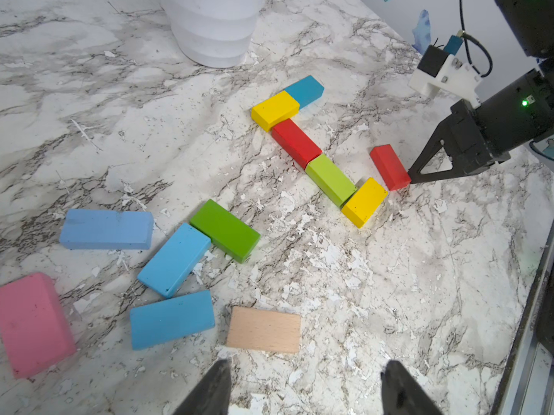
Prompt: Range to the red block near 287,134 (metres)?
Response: 0.319 metres

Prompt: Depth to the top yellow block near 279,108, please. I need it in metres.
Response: 0.334 metres

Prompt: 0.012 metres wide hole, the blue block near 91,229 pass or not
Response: no

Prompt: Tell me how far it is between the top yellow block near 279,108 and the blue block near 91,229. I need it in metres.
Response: 0.235 metres

